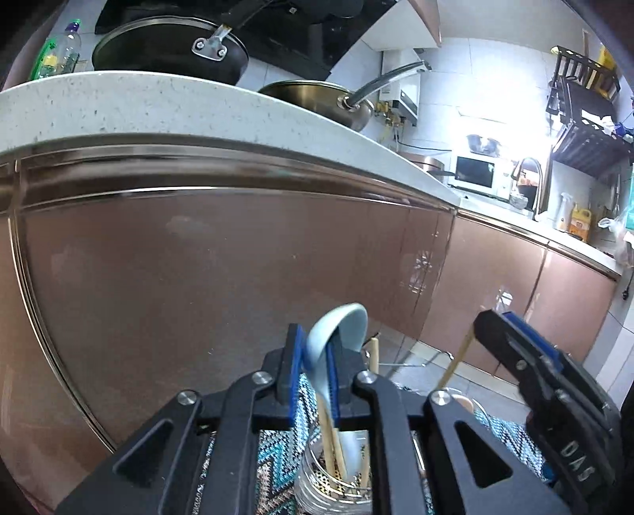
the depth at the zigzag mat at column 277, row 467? 19.1cm
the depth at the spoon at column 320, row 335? 10.5cm
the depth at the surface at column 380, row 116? 119.9cm
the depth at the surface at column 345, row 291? 36.2cm
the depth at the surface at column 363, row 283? 40.3cm
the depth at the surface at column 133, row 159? 11.1cm
